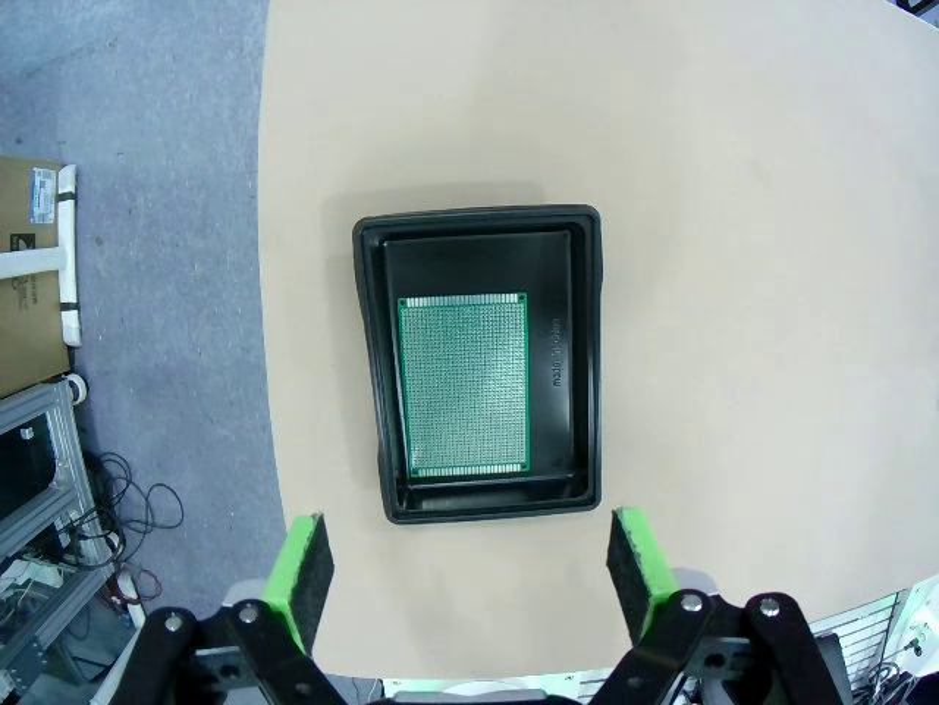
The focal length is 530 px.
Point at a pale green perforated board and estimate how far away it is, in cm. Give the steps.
Pixel: (464, 344)
Edge pixels: (461, 297), (469, 473)
Apparent span = √((469 - 461)² + (473 - 297)²) = 176 px
True span ≈ 11.6 cm
Distance = focal length × true span / apparent span = 530 × 11.6 / 176 = 34.9 cm
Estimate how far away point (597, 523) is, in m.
0.362
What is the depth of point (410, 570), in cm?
36.5
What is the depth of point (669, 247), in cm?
32.0
